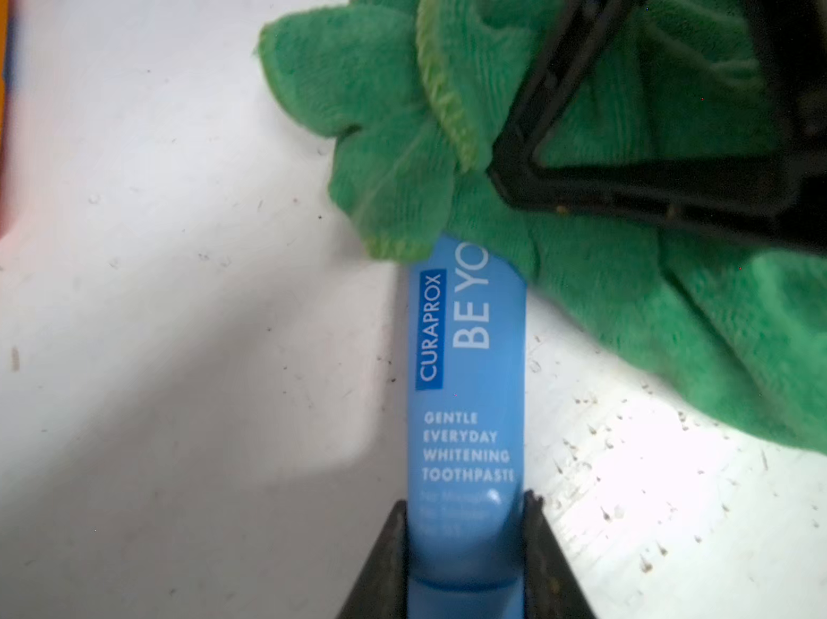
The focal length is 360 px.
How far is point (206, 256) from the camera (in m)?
0.120
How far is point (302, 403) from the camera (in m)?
0.113
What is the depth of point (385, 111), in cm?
9.0
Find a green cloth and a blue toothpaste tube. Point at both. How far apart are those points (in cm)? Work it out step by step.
Green cloth: at (813, 350), depth ≈ 7.8 cm
Blue toothpaste tube: at (466, 290), depth ≈ 9.3 cm
Difference in the image plane ≈ 7.7 cm
Depth difference = 9.3 - 7.8 = 1.5 cm
Total distance = √(difference in the image plane² + depth difference²) = √(7.7² + 1.5²) = 7.8 cm
